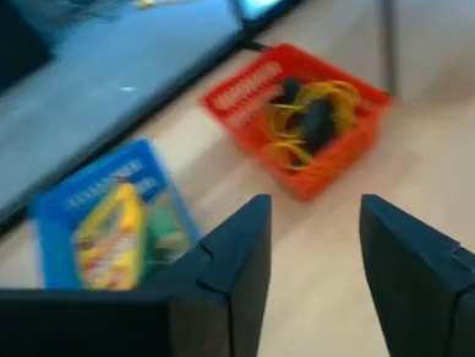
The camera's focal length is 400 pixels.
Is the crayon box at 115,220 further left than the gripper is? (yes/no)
Yes.
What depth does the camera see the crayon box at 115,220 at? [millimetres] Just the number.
338
